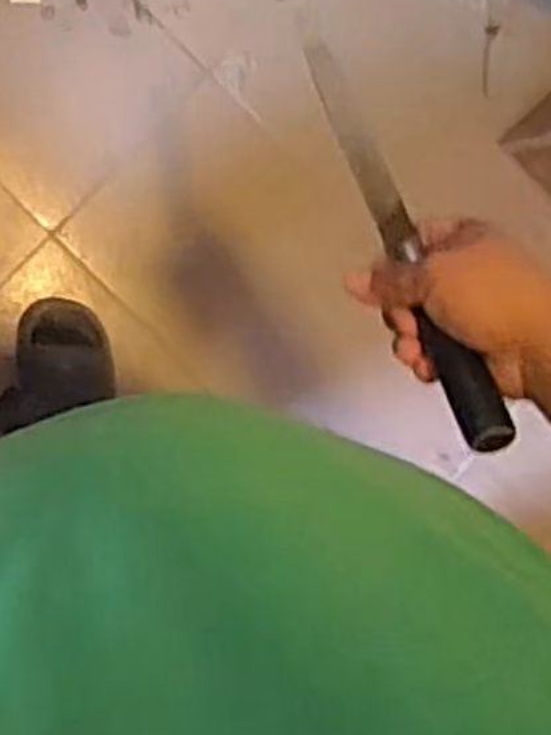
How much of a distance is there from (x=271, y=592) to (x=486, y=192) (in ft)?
4.23

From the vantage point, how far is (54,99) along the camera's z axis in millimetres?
1339

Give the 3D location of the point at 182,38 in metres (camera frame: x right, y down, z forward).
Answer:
(-0.122, -0.440, 1.379)

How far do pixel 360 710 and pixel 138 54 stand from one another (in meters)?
1.23

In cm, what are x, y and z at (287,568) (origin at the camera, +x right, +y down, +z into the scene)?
(0.2, 5.1, 29.5)

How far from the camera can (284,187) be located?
1.44 meters

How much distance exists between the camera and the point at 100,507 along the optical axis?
32.9cm

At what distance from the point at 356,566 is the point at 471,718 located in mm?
56

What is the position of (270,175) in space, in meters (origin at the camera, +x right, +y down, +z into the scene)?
(-0.007, -0.260, 1.435)

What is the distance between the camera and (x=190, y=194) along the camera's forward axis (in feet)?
4.67

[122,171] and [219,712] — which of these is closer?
[219,712]

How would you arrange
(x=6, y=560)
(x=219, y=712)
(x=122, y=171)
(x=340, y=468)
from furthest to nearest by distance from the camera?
(x=122, y=171)
(x=340, y=468)
(x=6, y=560)
(x=219, y=712)

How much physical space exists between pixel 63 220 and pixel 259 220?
10.51 inches

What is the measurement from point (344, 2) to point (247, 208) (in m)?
0.32

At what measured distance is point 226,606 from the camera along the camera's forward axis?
285 millimetres

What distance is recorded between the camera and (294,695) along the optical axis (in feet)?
0.85

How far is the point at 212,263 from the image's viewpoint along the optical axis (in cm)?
144.4

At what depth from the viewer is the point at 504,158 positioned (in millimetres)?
1495

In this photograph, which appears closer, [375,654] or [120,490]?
[375,654]

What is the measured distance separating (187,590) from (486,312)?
305 mm

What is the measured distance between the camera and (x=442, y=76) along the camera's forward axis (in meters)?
1.48

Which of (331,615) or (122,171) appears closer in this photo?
(331,615)

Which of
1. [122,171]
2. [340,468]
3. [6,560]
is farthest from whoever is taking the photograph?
[122,171]
